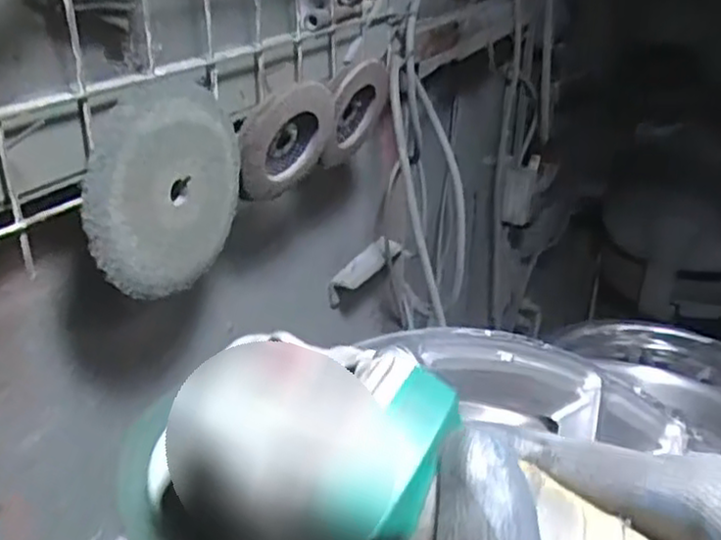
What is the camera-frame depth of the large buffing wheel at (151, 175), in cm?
43.8
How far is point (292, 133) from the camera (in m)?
0.517
